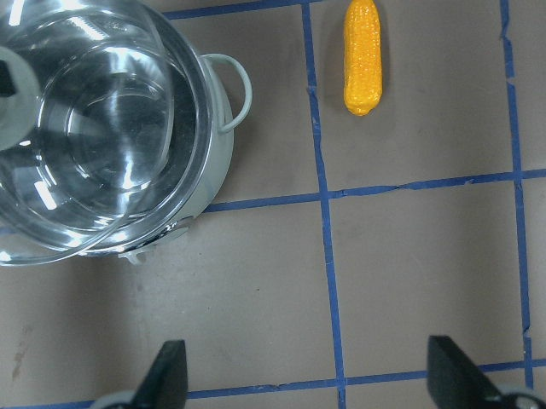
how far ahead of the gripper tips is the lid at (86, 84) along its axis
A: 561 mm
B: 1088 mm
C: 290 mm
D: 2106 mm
C
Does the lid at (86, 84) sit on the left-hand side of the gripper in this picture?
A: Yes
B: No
A
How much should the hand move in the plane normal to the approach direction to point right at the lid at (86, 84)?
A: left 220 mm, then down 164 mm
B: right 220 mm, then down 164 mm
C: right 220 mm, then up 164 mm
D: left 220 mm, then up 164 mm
D
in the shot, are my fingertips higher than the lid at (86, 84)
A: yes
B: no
B
